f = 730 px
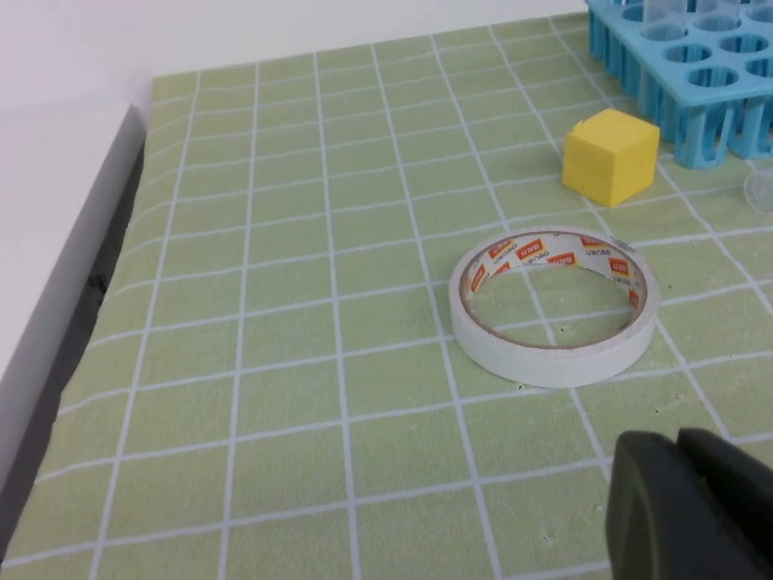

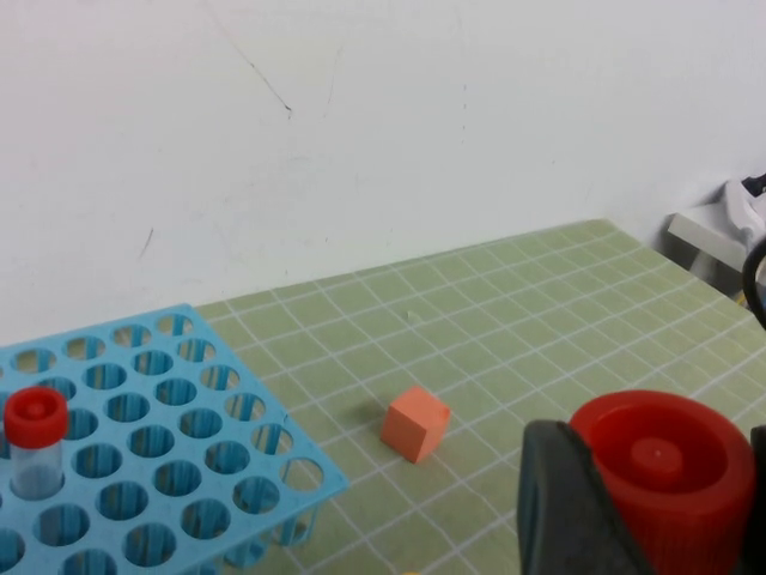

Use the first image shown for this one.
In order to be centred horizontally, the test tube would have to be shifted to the left.
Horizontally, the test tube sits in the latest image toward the left.
